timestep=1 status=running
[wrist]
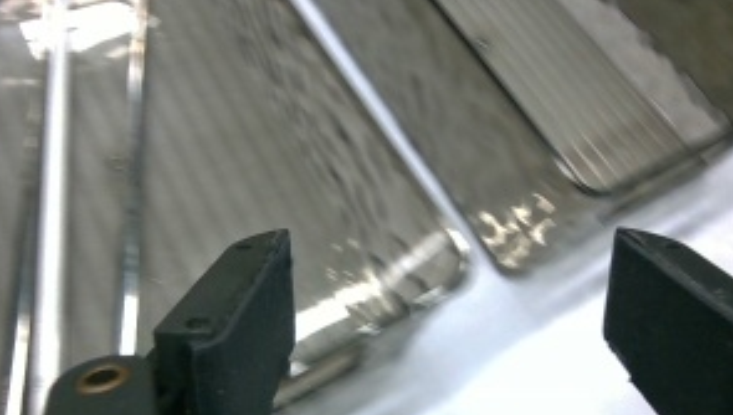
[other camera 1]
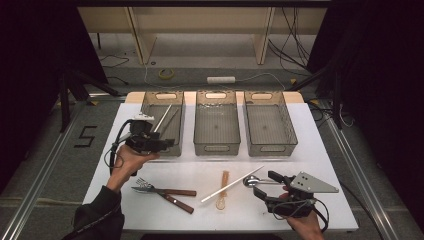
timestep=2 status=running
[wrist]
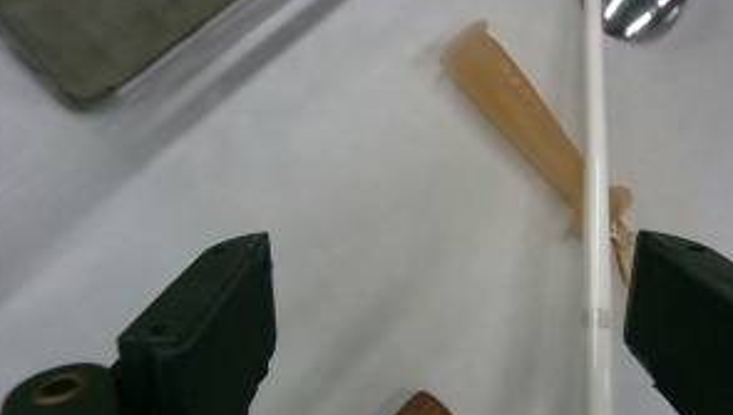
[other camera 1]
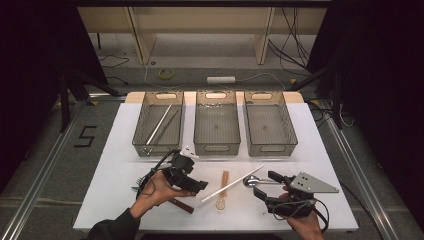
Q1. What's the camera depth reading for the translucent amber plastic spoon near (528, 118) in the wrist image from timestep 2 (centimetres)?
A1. 17.5 cm or so.

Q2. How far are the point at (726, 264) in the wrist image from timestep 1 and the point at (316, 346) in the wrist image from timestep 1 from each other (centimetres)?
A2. 21.0 cm

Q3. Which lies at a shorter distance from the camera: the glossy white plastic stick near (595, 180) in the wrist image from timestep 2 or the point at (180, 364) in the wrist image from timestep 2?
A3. Closer: the point at (180, 364) in the wrist image from timestep 2

